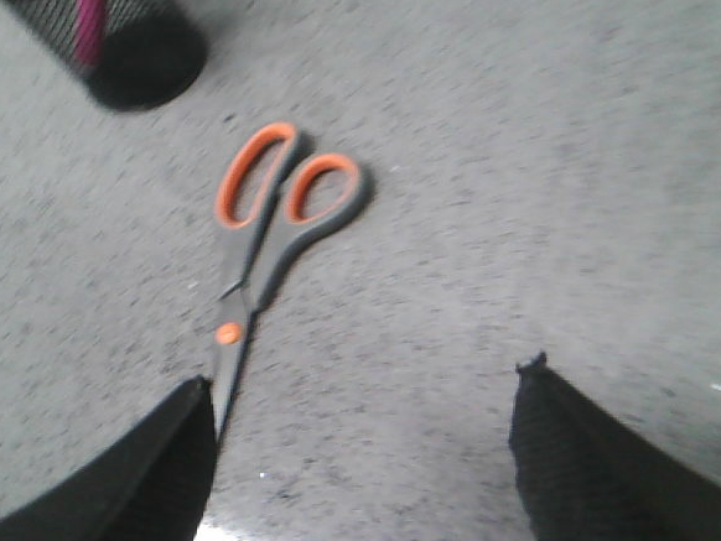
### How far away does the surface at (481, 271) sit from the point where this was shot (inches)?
Depth: 11.0 inches.

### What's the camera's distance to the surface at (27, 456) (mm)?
Estimated at 283 millimetres.

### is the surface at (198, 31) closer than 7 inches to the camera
No.

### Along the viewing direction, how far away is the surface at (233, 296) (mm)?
That's 291 millimetres.

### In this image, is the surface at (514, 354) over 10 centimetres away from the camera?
Yes.

